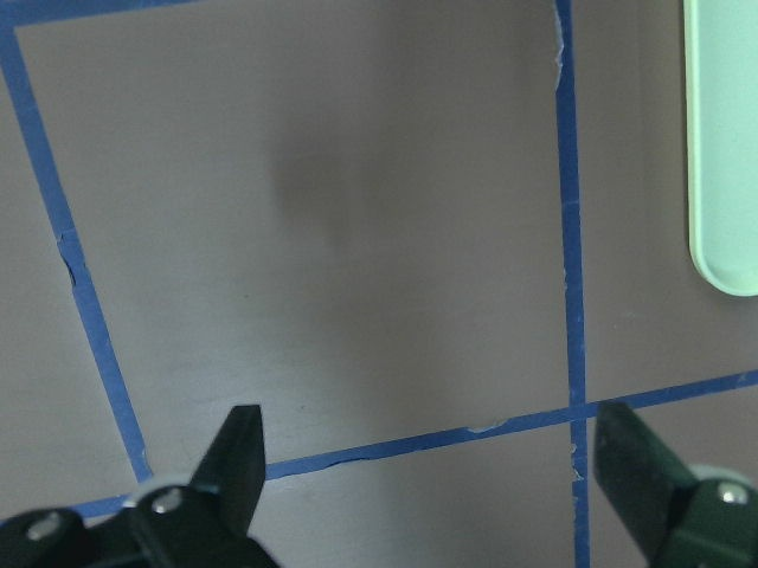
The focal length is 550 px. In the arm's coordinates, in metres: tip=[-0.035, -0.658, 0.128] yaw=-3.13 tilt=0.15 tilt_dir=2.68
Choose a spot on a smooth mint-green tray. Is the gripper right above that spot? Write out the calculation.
Smooth mint-green tray: at (719, 26)
Spot straight below the gripper: (383, 291)
Gap right in the image ≈ 0.161 m
Gap up in the image ≈ 0.124 m
Image right, in the arm's axes = (cos(yaw), sin(yaw)) = (cos(-3.13), sin(-3.13)) = (-1.000, -0.012)
Image up, in the arm's axes = (-sin(yaw), cos(yaw)) = (0.012, -1.000)
Move = gap right × image right + gap up × image up = 0.161 × (-1.000, -0.012) + 0.124 × (0.012, -1.000) = (-0.160, -0.126) m
Goal = tip + move = (-0.035, -0.658) + (-0.160, -0.126) = (-0.195, -0.784) m
Length of the move = √((-0.160)² + (-0.126)²) = 0.204 m
Lined up (within 0.02 m)? 0.204 ≥ 0.02, so no
